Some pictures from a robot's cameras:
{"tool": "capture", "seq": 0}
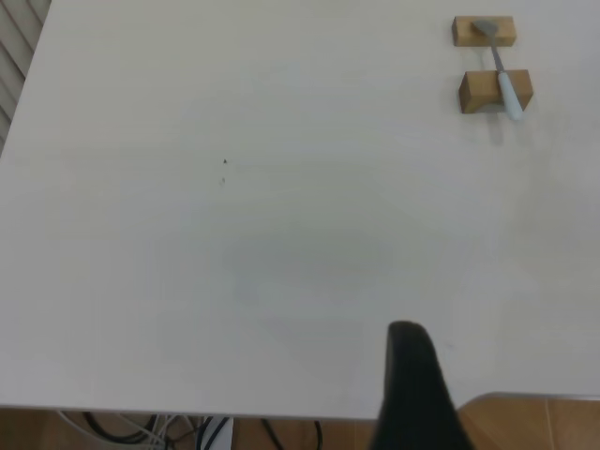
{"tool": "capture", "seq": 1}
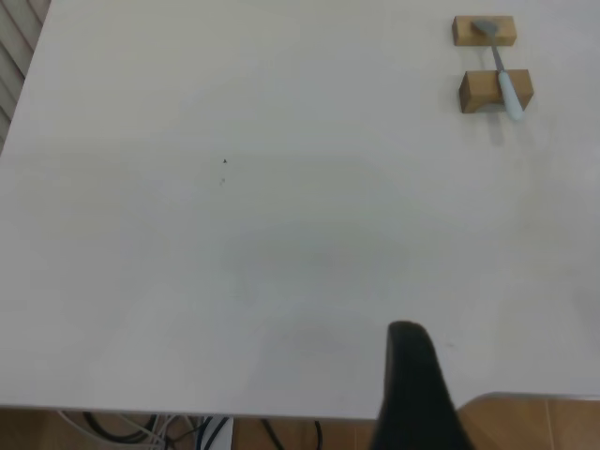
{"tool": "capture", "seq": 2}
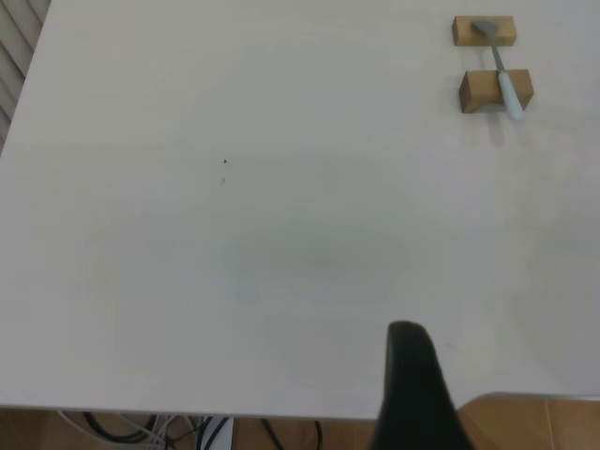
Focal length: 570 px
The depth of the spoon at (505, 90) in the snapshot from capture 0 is 53.2 centimetres.
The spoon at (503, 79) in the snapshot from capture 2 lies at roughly 53.6 centimetres from the camera.
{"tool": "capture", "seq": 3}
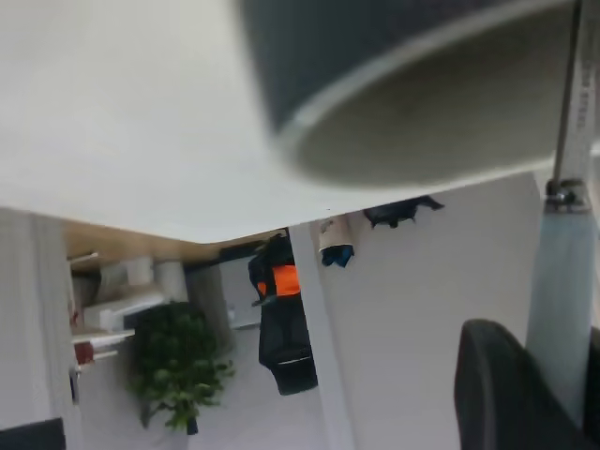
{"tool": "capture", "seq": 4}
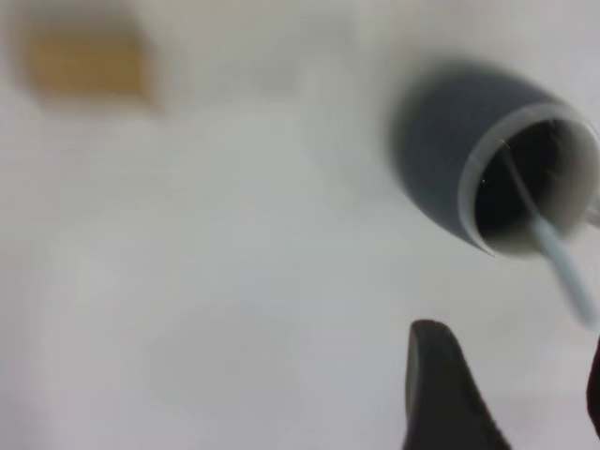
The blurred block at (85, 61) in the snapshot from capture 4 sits 27.7 centimetres from the camera.
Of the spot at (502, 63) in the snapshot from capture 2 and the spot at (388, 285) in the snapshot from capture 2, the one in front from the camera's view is the spot at (388, 285) in the snapshot from capture 2.
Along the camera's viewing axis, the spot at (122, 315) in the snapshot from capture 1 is 47.5 centimetres out.
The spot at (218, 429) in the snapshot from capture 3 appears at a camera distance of 414.4 centimetres.
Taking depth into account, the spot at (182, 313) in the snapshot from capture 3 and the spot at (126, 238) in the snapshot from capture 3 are 109.3 centimetres apart.
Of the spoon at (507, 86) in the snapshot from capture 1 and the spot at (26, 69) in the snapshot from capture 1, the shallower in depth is the spoon at (507, 86) in the snapshot from capture 1.
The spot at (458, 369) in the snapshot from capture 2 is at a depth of 45.1 centimetres.
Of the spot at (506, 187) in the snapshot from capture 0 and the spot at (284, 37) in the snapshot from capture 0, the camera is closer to the spot at (506, 187) in the snapshot from capture 0.
